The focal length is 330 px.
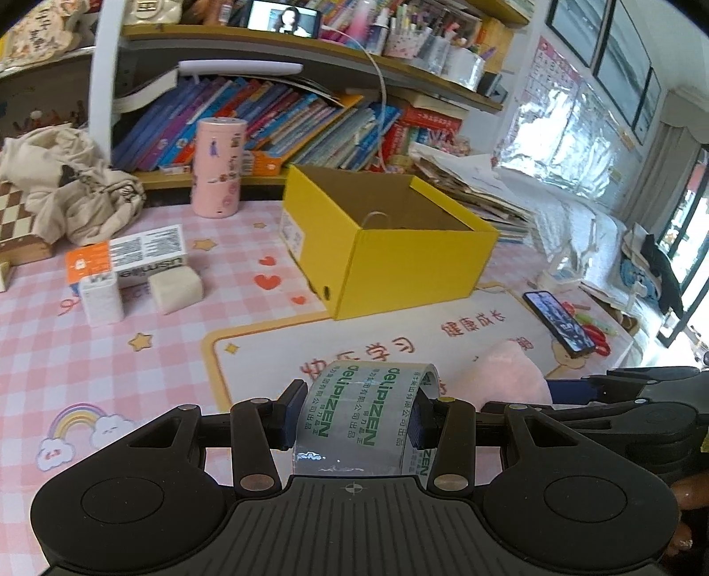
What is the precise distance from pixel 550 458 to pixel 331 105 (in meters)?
0.770

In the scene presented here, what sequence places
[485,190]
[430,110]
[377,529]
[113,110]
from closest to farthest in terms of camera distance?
1. [377,529]
2. [113,110]
3. [485,190]
4. [430,110]

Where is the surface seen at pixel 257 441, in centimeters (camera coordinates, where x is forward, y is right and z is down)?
(7.7, -2.5, 3.4)

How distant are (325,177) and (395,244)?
0.212m

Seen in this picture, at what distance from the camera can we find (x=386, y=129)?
2.436 ft

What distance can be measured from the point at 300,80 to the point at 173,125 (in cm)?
27.8

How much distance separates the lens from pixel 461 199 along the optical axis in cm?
73.1

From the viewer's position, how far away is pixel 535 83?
1073 mm

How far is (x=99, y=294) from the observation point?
0.261 m

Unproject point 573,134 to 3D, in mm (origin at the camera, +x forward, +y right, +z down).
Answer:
(1433, 1272, -1005)

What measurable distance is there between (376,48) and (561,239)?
1.342m

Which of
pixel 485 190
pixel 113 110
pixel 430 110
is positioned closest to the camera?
pixel 113 110

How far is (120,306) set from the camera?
0.289m

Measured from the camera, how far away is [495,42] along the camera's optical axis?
633 mm

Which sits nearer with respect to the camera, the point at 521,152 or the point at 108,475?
the point at 108,475

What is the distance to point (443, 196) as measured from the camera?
51.6 centimetres

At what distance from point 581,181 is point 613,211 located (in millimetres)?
1175

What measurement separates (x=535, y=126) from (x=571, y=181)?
717 millimetres

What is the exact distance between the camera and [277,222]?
55.4 cm

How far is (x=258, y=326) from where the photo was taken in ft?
1.149

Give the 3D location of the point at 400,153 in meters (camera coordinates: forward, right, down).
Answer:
(0.804, 0.118, -0.403)

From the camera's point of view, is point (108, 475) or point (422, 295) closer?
point (108, 475)

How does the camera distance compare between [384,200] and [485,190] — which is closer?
[384,200]
